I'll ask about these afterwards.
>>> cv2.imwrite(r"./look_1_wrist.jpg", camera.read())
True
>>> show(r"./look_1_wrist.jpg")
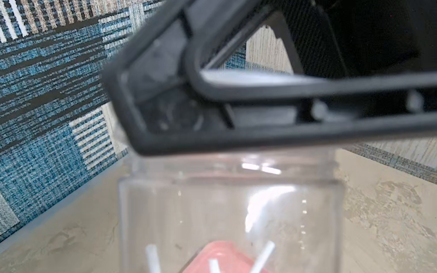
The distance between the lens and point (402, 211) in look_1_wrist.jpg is 48.3 cm.
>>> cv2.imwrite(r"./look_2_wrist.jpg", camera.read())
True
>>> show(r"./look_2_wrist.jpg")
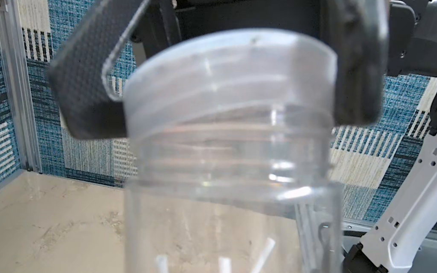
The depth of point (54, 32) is 66.1 cm.
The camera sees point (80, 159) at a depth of 76.4 cm.
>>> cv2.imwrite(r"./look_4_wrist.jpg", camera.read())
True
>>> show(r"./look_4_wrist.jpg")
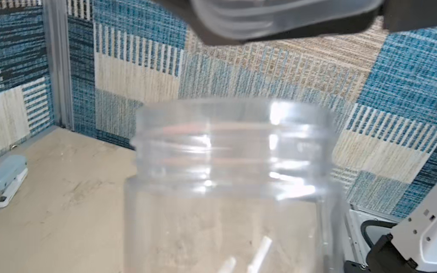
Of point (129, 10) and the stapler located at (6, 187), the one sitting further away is point (129, 10).
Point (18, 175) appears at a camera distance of 54.3 cm.
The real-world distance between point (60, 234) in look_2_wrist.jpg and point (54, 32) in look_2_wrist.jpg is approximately 39.7 cm.
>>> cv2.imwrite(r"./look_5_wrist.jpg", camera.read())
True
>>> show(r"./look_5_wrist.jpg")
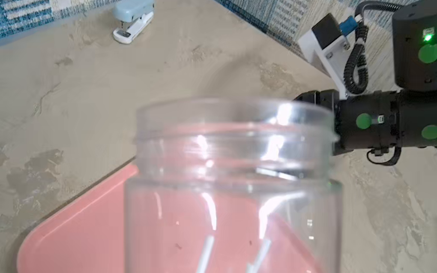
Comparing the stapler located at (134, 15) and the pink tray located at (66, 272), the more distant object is the stapler.
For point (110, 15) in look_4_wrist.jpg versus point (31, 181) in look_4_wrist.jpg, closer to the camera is point (31, 181) in look_4_wrist.jpg.
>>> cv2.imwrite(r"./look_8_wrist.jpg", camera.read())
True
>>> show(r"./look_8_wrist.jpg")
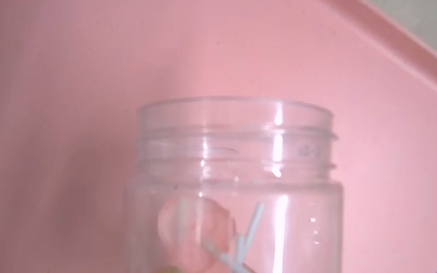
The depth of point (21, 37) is 15.2 cm.
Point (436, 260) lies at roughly 16.7 cm from the camera.
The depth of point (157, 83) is 15.5 cm.
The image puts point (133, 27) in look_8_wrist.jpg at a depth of 15.5 cm.
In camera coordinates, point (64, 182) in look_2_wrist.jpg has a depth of 70.0 cm.
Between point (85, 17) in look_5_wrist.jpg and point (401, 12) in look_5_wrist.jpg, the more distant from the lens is point (85, 17) in look_5_wrist.jpg.
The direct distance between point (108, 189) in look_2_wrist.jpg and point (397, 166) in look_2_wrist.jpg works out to 70.7 cm.
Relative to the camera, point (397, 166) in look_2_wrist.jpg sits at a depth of 68.4 cm.
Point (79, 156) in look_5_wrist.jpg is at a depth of 33.9 cm.
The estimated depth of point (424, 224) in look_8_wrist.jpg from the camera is 16.6 cm.
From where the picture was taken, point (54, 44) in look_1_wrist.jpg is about 48.0 cm away.
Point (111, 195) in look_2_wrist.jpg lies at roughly 68.4 cm from the camera.
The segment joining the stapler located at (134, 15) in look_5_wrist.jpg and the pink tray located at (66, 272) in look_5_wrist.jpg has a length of 36.2 cm.
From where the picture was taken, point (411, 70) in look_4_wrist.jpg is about 57.6 cm away.
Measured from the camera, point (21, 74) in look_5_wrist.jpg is 40.3 cm away.
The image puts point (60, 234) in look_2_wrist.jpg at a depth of 55.1 cm.
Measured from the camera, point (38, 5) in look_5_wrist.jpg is 49.3 cm away.
